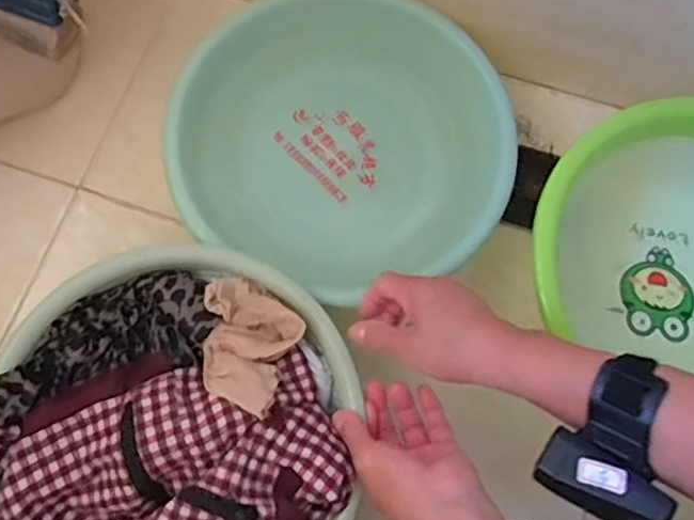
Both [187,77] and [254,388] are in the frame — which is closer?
[254,388]

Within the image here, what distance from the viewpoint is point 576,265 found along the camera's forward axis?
2.349ft

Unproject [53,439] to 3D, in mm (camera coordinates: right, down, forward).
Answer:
(-230, 137, 492)

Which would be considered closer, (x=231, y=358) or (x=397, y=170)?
(x=231, y=358)

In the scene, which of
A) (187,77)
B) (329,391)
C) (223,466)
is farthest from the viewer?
(187,77)

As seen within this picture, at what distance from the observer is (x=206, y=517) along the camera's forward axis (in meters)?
0.477

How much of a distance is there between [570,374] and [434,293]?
105mm

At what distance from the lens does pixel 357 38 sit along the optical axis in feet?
2.174

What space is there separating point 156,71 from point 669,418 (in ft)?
2.028

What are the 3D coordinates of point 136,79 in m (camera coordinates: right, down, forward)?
(-0.256, -0.218, 0.705)

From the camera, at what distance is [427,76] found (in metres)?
0.665

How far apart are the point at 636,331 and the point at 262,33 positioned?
517 millimetres

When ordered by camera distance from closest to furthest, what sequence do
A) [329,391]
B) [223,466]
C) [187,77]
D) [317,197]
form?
[223,466]
[329,391]
[187,77]
[317,197]

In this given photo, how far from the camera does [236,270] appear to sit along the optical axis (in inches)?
21.69

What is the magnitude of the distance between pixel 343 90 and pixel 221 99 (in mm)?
142

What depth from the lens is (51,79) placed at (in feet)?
2.223

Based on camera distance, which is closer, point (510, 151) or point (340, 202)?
point (510, 151)

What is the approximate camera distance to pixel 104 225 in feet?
2.187

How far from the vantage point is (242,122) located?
2.160 feet

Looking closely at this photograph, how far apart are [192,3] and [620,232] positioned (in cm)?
58.5

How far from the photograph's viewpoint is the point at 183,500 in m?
0.480

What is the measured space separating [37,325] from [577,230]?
57.0 centimetres

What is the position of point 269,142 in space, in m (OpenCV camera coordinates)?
(-0.089, -0.134, 0.678)
